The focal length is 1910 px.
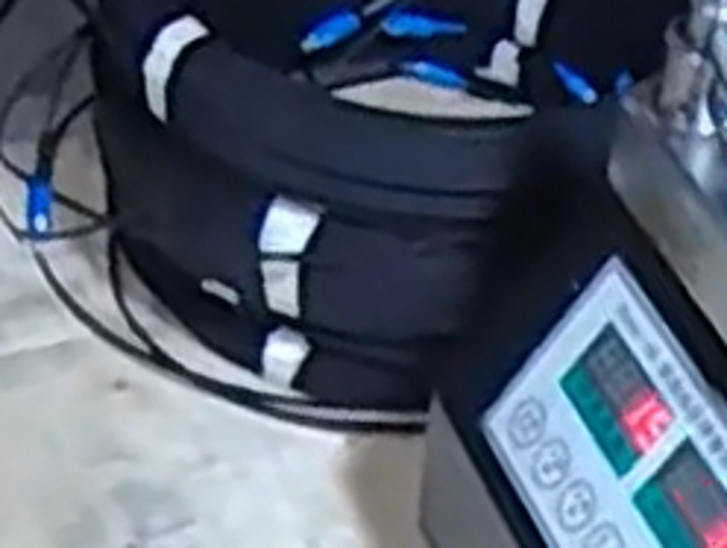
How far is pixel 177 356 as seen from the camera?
35.76 inches

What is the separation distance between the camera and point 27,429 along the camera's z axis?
2.854 feet

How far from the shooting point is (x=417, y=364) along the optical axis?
0.844 m

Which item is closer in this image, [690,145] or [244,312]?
[690,145]

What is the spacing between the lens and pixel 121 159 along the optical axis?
876 mm

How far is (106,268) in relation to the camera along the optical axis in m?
0.929

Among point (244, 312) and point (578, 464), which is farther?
point (244, 312)

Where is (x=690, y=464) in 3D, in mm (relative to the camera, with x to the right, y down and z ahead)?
(111, 65, 646)

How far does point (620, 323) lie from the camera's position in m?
0.683

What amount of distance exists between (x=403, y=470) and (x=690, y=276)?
9.46 inches

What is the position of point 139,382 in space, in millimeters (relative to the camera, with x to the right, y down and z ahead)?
(-105, 51, 897)

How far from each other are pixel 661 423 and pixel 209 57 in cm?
27.4

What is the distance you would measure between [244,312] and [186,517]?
103 mm

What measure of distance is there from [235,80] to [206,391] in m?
0.159

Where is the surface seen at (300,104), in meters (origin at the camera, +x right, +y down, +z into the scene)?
(-0.026, -0.072, 0.812)

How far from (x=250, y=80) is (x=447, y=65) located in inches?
11.14

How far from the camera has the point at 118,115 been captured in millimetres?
870

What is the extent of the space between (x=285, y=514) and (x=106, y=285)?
0.542ft

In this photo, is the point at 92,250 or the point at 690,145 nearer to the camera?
the point at 690,145

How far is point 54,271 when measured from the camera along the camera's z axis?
3.021 ft

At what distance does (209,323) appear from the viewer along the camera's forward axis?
89.9 centimetres
